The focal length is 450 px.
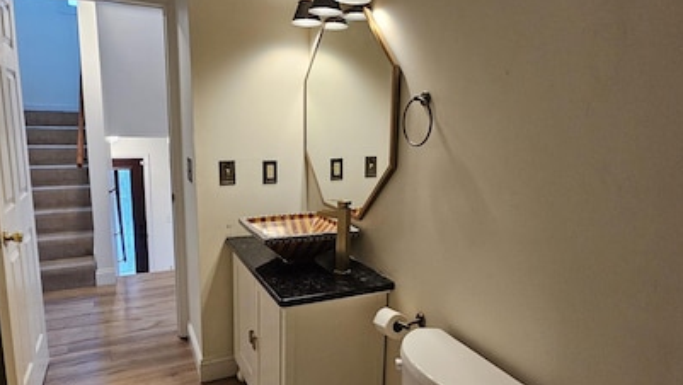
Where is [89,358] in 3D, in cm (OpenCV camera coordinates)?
(-150, 100, 268)

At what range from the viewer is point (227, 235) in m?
2.41

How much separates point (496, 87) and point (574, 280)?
543 millimetres

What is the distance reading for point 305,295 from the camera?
1659 millimetres

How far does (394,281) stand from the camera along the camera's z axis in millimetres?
1778

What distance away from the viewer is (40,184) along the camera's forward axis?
14.6 feet

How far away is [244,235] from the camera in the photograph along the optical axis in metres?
2.45

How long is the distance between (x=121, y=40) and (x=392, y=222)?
392 centimetres

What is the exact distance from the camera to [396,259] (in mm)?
1766

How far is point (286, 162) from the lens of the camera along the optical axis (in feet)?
8.09

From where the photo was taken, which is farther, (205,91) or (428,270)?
(205,91)

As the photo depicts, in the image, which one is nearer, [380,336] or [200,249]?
[380,336]

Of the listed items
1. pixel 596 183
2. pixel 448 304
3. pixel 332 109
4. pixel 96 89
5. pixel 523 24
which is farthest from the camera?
pixel 96 89

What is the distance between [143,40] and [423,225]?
4.06 meters

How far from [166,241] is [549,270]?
6.31m

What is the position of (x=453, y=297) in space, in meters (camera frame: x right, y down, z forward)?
(0.36, 0.34, 1.42)

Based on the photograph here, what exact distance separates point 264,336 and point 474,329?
3.06 feet

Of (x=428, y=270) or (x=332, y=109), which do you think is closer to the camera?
(x=428, y=270)

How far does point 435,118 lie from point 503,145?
1.08 feet

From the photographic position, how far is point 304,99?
2443 mm

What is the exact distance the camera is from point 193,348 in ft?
9.01

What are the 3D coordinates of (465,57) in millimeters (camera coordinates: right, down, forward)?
(371, -400, 1338)

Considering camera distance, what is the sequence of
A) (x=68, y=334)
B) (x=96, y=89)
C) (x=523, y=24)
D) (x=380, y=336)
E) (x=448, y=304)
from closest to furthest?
(x=523, y=24) → (x=448, y=304) → (x=380, y=336) → (x=68, y=334) → (x=96, y=89)
